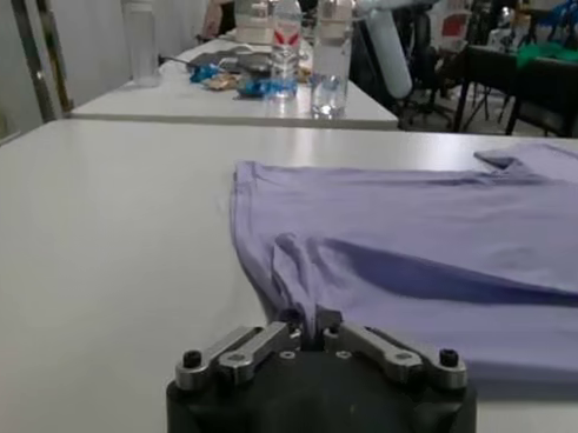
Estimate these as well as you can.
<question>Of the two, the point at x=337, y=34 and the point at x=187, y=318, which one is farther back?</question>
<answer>point at x=337, y=34</answer>
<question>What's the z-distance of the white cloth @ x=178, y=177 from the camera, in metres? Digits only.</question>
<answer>Can't see any white cloth.</answer>
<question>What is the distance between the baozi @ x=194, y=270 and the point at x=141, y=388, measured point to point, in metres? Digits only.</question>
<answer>No baozi visible.</answer>
